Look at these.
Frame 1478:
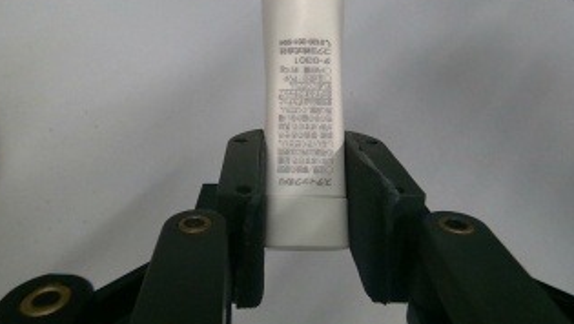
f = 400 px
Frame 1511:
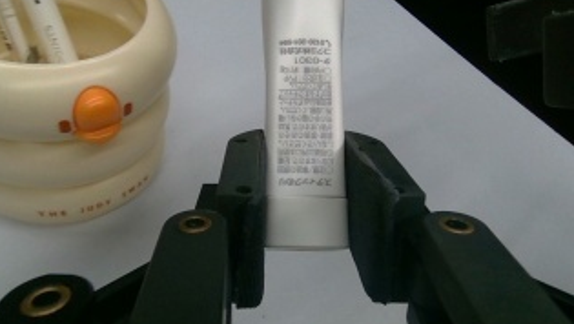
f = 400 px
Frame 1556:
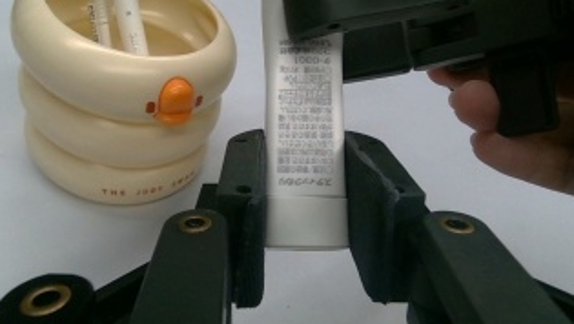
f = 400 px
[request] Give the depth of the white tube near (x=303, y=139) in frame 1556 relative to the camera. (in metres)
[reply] 0.094
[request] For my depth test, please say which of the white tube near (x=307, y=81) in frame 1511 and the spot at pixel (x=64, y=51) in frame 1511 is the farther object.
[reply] spot at pixel (x=64, y=51) in frame 1511
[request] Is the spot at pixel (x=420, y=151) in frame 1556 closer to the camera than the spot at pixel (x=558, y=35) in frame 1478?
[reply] no
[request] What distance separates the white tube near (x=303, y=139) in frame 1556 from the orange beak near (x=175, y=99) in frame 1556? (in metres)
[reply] 0.090
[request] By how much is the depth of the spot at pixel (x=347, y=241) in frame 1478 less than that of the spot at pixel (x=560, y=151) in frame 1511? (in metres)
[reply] 0.289
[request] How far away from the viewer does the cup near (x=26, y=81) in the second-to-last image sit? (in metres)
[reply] 0.124
